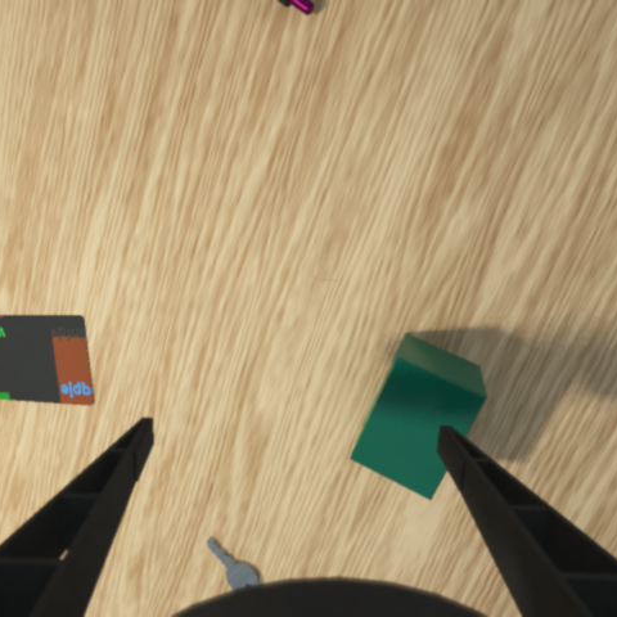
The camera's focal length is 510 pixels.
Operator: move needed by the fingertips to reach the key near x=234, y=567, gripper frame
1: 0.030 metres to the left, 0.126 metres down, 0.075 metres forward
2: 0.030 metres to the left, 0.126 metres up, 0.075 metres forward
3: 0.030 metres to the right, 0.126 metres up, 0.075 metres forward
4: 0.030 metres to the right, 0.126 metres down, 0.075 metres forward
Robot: 1: 0.030 metres to the left, 0.126 metres down, 0.075 metres forward
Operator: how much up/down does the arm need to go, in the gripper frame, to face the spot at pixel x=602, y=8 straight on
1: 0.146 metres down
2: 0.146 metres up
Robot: 2: 0.146 metres up
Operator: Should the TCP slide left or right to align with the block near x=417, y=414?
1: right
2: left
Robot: 1: right
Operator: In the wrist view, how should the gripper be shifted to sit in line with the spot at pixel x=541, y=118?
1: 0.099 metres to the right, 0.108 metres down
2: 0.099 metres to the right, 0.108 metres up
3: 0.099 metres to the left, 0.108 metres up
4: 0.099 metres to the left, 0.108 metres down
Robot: 2: 0.099 metres to the right, 0.108 metres up
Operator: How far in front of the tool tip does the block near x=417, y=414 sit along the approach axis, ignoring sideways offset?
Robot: 0.019 metres.
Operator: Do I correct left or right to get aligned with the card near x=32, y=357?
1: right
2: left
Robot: 2: left
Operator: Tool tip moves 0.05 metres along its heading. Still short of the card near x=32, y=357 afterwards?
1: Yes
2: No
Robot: 1: Yes
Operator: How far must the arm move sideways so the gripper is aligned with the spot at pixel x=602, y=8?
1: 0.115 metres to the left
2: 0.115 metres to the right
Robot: 2: 0.115 metres to the right
